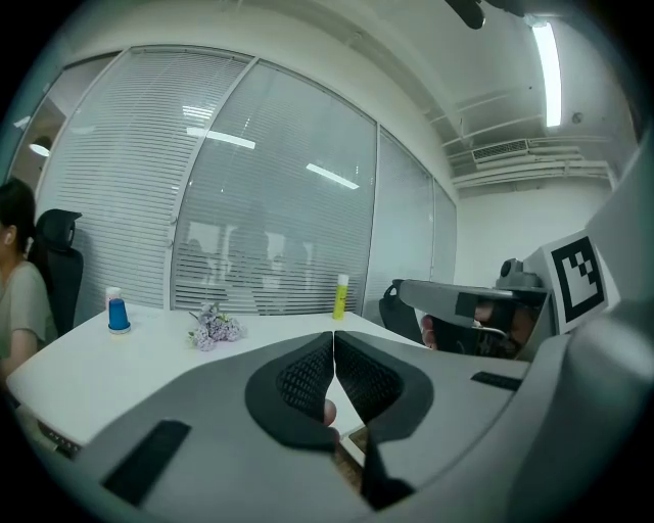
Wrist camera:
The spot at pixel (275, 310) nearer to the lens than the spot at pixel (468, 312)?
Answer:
nope
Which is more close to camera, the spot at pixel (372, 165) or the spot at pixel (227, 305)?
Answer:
the spot at pixel (227, 305)
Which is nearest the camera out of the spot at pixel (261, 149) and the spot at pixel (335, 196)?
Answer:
the spot at pixel (261, 149)
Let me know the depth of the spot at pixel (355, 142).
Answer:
93.8cm
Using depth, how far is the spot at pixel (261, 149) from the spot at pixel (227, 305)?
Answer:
75.7cm
